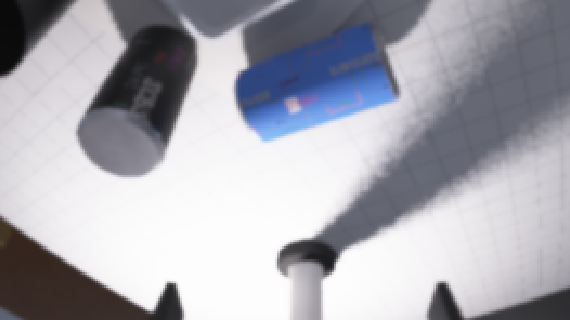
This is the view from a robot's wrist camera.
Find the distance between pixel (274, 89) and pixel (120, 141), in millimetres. 118
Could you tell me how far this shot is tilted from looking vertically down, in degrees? 46
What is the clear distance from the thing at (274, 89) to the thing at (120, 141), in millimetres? 35
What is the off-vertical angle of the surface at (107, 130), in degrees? 90
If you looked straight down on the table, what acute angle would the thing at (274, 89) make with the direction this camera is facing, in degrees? 62
